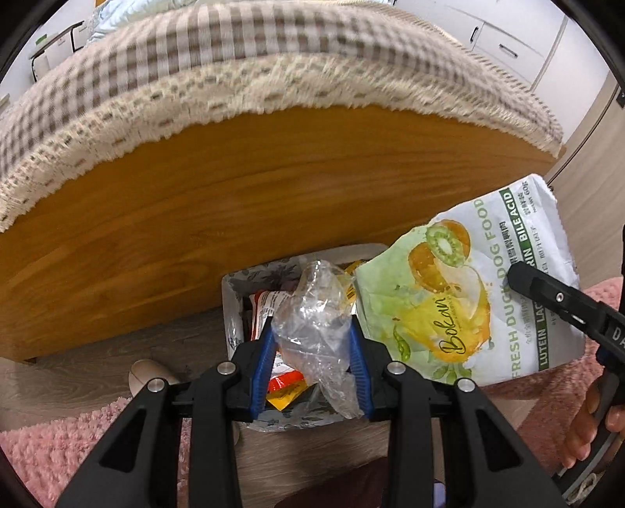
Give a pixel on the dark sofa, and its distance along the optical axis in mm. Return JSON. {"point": null, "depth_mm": null}
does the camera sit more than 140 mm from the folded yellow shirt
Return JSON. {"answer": null}
